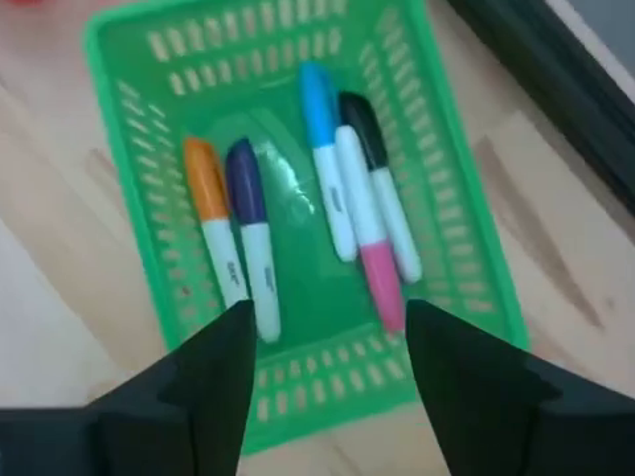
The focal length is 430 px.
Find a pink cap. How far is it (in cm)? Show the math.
Pixel: (377, 259)
Opposite edges: (373, 243), (396, 330)
Apparent span = sqrt((396 - 373)^2 + (330 - 243)^2) = 90 px
Actual span ≈ 3.8 cm
Depth = focal length * actual span / apparent span = 430 * 3.8 / 90 = 18.2 cm
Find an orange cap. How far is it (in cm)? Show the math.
Pixel: (201, 158)
Opposite edges: (197, 139), (213, 218)
Apparent span = sqrt((213 - 197)^2 + (218 - 139)^2) = 81 px
Actual span ≈ 3.5 cm
Depth = focal length * actual span / apparent span = 430 * 3.5 / 81 = 18.6 cm
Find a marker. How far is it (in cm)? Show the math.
Pixel: (242, 167)
Opposite edges: (236, 141), (272, 342)
Apparent span = sqrt((272 - 236)^2 + (342 - 141)^2) = 204 px
Actual span ≈ 8.9 cm
Depth = focal length * actual span / apparent span = 430 * 8.9 / 204 = 18.8 cm
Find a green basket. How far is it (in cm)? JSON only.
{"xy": [192, 60], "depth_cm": 16.9}
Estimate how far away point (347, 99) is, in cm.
18.9
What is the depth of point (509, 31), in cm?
18.8
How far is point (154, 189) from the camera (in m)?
0.154
